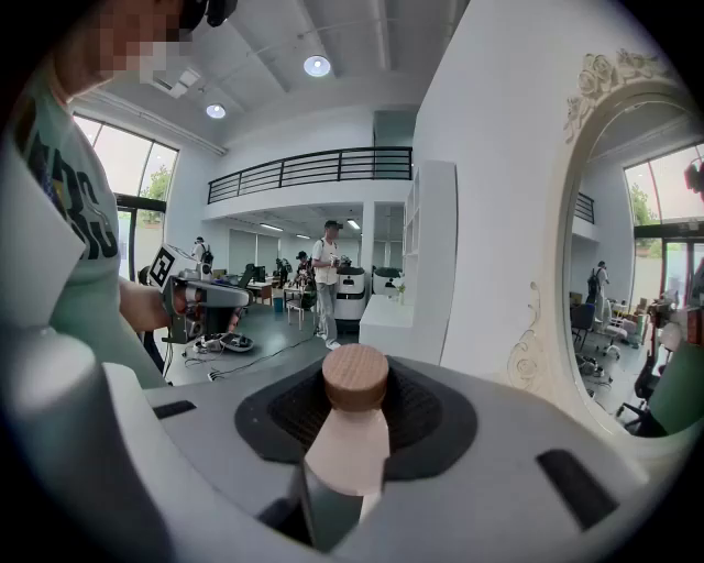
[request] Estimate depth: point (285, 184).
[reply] Around 365.7 centimetres.
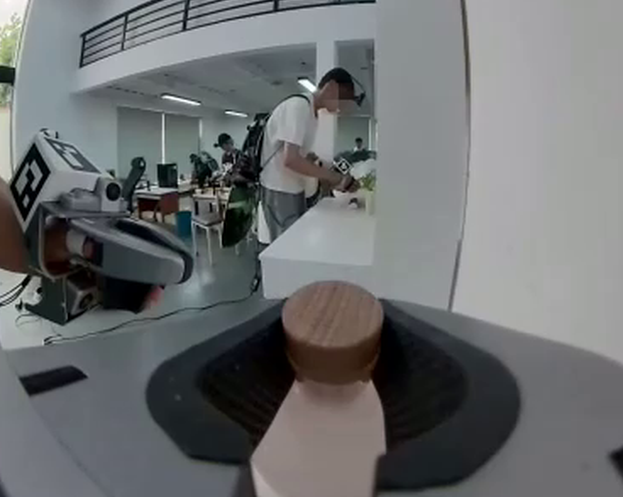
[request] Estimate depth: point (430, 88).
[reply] Around 53.7 centimetres.
